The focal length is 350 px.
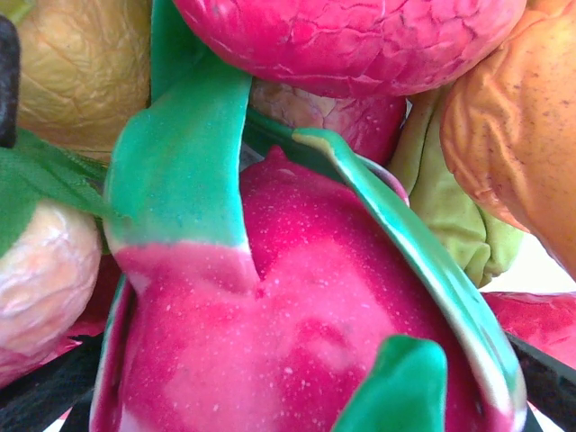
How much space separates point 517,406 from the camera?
6.2 centimetres

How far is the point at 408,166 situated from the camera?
116mm

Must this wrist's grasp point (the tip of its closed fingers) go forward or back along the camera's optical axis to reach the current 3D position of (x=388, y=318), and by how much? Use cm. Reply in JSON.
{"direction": "back", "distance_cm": 2.8}

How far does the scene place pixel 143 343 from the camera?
66mm

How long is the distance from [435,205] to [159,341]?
0.095 metres

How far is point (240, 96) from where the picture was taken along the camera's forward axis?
74 mm

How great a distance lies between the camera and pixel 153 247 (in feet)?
0.223

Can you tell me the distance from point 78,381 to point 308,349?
53mm

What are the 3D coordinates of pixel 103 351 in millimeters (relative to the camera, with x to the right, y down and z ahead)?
(-39, 28, 72)

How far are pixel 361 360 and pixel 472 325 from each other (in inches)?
0.86

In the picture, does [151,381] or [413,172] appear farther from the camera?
[413,172]

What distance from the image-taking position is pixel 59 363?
7.2 cm

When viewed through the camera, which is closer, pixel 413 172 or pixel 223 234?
pixel 223 234

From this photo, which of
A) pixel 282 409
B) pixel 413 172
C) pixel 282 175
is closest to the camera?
pixel 282 409

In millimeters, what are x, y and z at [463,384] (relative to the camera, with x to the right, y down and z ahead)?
(31, 31, 64)

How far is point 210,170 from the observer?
69 mm

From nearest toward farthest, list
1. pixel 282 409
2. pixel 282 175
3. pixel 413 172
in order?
pixel 282 409 → pixel 282 175 → pixel 413 172

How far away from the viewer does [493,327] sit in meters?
0.067

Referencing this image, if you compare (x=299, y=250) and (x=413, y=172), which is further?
(x=413, y=172)

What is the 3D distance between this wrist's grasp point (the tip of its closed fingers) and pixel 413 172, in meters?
0.066

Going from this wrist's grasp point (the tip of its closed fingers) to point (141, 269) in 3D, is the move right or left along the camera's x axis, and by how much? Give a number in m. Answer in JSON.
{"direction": "left", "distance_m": 0.032}

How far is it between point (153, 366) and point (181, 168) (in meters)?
0.037

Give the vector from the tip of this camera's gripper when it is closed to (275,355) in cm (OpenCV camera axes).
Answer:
(-0.5, -1.1, -3.4)

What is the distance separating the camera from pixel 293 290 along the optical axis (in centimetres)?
6.7

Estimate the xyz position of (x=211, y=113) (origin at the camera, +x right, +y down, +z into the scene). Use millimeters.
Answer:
(-17, -21, 73)

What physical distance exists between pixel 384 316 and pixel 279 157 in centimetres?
4.4

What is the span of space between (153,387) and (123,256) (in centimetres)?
2.5
